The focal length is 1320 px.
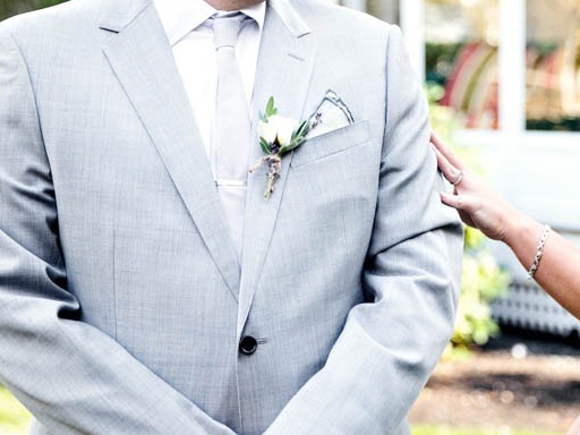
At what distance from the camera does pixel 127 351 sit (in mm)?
2458

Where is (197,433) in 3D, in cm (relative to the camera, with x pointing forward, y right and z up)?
(238, -16, -38)

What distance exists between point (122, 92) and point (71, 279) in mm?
367

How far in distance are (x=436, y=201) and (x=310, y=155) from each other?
313mm

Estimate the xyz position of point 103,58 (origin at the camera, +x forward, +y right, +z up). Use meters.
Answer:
(2.56, -0.36, 0.31)

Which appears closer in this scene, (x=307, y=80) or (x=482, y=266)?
(x=307, y=80)

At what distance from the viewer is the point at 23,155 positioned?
2479mm

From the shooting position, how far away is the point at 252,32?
2.68m

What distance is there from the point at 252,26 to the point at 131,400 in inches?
31.5

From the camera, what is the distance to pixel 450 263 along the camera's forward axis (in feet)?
8.63

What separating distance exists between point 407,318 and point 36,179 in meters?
0.74

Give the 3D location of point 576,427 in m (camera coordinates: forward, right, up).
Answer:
(3.17, 0.68, -0.50)

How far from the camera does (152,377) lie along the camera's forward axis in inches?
94.7

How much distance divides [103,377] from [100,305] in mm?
165

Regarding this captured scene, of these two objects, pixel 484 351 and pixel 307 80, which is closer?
pixel 307 80

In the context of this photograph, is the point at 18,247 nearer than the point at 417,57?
Yes

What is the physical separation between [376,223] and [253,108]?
0.33 m

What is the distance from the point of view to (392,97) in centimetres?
270

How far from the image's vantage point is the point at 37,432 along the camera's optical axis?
8.64ft

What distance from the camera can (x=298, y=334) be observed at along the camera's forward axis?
2.49m

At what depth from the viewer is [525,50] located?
9950 millimetres

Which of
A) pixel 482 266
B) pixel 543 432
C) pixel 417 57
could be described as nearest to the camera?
pixel 543 432

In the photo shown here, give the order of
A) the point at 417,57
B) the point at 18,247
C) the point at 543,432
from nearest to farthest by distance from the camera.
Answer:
the point at 18,247, the point at 543,432, the point at 417,57
